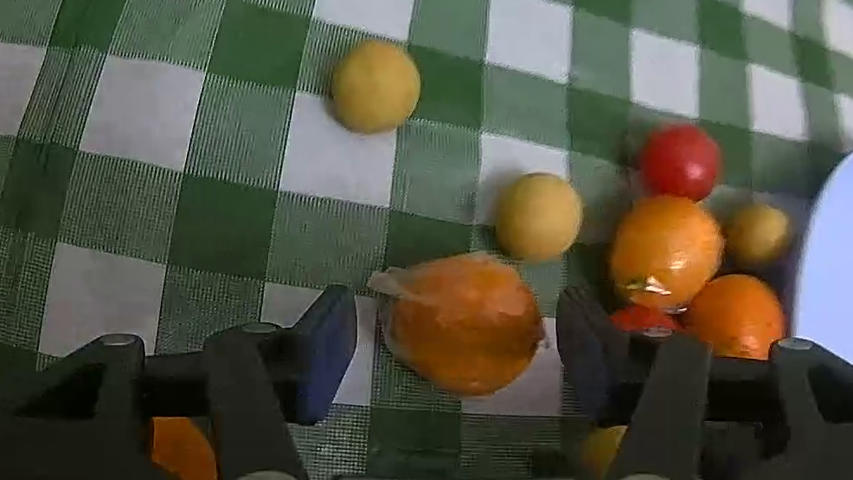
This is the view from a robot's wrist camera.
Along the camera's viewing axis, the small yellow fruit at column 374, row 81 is 7.3 inches out.
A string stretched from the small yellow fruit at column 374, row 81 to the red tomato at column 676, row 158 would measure 4.3 inches.
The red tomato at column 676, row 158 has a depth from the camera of 8.6 inches.
